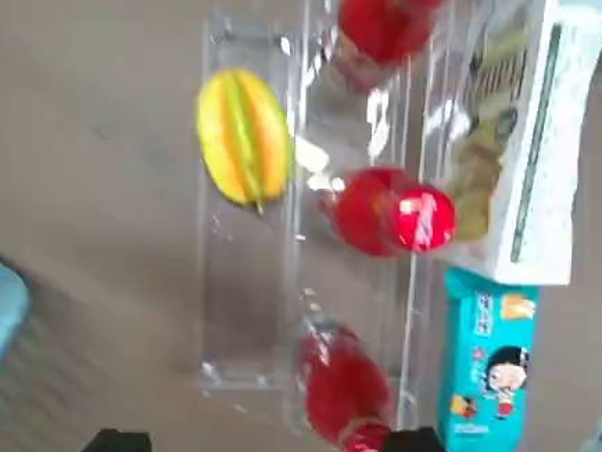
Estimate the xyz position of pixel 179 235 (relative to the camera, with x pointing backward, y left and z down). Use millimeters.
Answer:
(-472, 106, 9)

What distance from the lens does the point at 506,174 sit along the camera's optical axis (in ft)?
0.80

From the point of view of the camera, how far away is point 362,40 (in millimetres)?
282

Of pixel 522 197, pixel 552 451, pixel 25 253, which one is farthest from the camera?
pixel 552 451

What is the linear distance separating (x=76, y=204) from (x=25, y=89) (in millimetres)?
102

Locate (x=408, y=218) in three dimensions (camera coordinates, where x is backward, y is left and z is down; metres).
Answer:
(-0.221, -0.044, -0.003)

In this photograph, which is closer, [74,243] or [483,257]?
[483,257]

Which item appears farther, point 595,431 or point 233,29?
point 595,431

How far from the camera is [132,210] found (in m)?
0.47

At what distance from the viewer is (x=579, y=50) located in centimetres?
23.2

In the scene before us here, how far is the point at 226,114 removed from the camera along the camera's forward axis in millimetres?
413

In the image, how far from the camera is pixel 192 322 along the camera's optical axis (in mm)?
477

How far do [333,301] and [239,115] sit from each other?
7.35 inches

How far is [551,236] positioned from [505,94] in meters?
0.07

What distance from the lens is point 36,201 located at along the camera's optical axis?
1.511ft

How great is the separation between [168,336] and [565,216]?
35.2 cm

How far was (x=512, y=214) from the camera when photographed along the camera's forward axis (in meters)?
0.24

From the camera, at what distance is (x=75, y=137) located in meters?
0.46

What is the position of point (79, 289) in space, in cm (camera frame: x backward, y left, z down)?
(-46.7, 19.4, 5.6)

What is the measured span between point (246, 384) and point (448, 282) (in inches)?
9.76

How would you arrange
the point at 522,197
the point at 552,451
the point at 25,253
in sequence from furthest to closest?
the point at 552,451, the point at 25,253, the point at 522,197

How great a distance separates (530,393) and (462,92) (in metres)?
0.33

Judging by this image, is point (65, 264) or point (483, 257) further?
point (65, 264)
